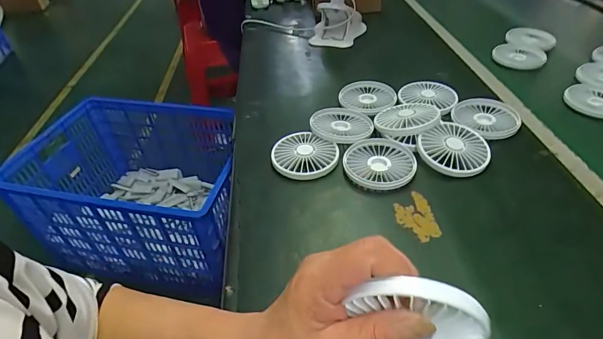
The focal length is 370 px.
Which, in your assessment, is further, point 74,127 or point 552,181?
point 74,127

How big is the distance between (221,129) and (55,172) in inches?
19.97

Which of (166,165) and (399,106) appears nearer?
(399,106)

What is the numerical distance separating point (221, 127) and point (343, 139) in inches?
32.16

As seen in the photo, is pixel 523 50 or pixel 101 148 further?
pixel 101 148

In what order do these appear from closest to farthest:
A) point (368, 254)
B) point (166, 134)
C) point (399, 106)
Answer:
point (368, 254) < point (399, 106) < point (166, 134)

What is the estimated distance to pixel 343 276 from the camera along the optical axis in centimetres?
20.6

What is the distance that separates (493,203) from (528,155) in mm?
107

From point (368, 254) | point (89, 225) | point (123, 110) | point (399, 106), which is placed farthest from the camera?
point (123, 110)

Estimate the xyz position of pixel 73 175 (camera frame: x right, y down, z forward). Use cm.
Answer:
(-71.7, 1.7, 115.5)

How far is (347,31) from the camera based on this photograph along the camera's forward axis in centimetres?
84.0

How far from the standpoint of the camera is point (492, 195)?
0.425 metres

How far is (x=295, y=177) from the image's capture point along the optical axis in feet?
1.498

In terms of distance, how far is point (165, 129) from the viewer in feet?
4.219

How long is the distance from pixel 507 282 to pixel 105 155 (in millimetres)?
1308

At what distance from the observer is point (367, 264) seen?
20.2 centimetres

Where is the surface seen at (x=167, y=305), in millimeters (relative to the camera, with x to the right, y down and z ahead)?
(-110, 112, 301)

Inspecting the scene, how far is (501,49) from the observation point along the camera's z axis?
702 millimetres

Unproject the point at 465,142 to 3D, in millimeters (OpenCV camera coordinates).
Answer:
(208, -34, 461)

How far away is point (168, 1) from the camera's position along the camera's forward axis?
1475 mm

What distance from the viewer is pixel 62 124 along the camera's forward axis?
41.56 inches

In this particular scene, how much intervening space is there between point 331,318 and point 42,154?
3.694 feet

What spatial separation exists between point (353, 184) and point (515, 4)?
1178mm
